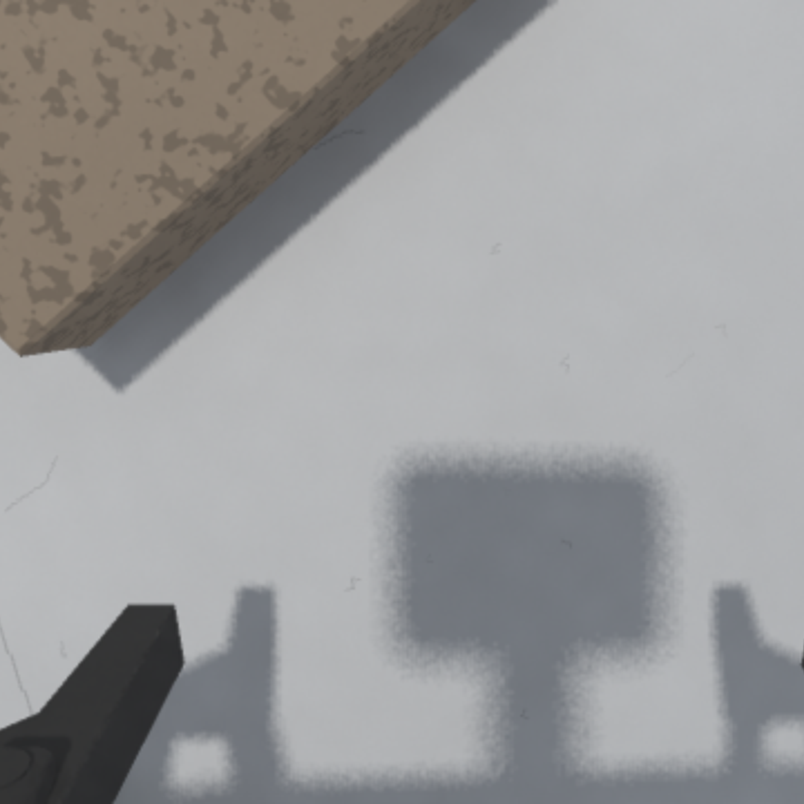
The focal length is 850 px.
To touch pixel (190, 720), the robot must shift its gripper 57 mm to the left, 48 mm down and 36 mm forward.
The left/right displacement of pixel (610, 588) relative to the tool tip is 24 mm to the right.
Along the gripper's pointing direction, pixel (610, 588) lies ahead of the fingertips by 56 mm.
